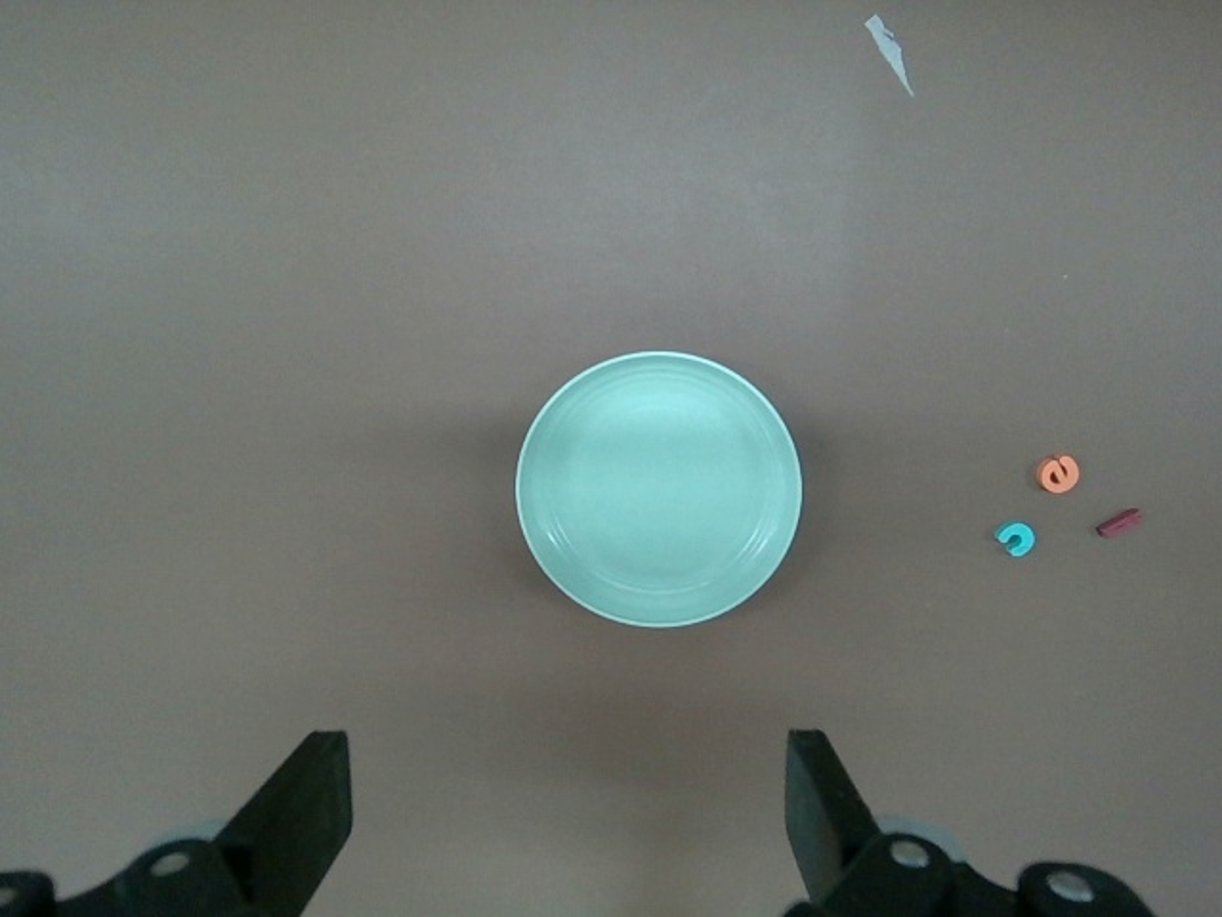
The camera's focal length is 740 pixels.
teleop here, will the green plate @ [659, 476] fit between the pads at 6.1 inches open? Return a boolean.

False

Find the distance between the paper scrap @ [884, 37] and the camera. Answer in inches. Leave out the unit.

18.2

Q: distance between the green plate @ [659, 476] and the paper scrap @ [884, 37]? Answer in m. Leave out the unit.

0.318

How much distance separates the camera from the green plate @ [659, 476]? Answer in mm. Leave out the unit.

532

